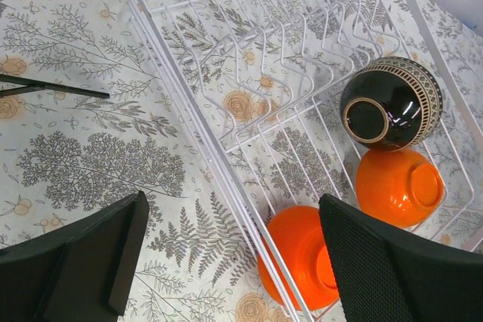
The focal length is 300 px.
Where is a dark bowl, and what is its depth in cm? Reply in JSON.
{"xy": [392, 103], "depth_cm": 30.9}
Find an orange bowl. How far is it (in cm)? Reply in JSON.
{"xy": [399, 184], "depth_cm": 34.8}
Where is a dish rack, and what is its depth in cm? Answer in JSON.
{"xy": [257, 52], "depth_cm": 38.7}
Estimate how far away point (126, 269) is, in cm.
12.1
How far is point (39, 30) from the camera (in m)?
0.295
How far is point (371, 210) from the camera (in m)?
0.370
